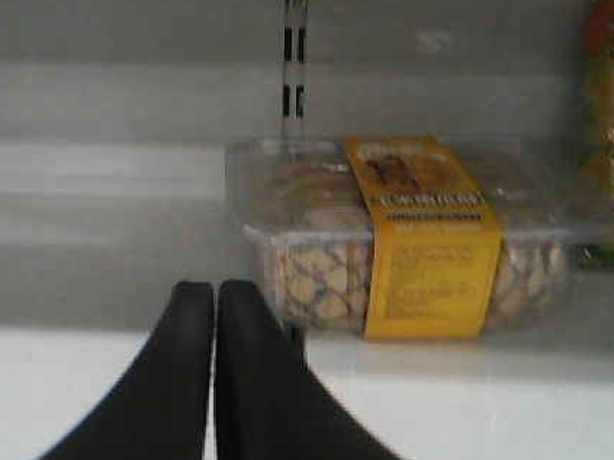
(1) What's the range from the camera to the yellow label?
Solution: 41.4 centimeters
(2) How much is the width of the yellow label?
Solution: 7.2 centimeters
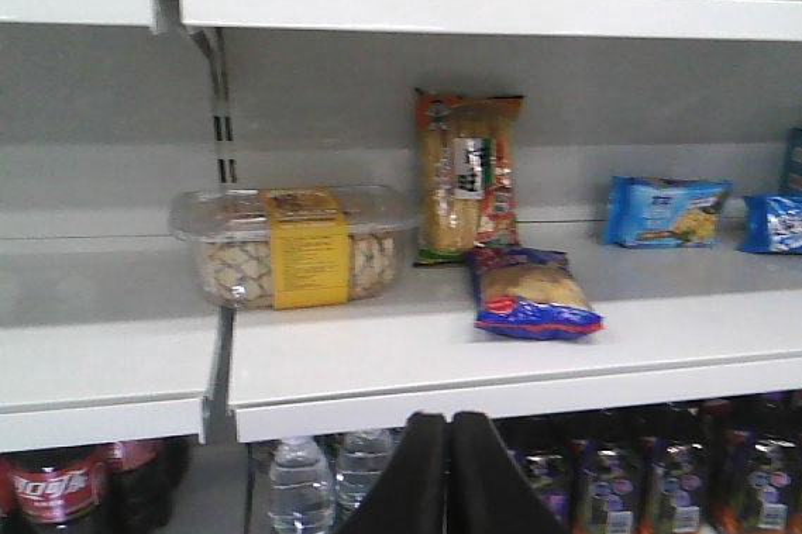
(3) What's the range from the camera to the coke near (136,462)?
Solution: 77.2 centimeters
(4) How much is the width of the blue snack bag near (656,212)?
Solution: 8.7 centimeters
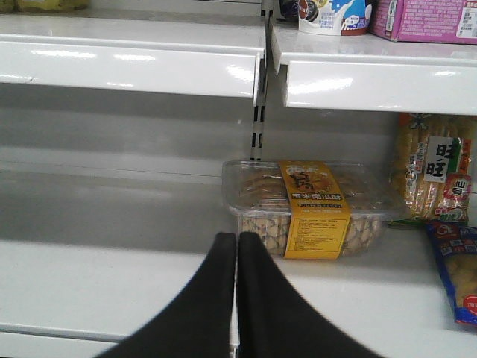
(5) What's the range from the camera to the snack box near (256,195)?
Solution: 49.1 centimeters
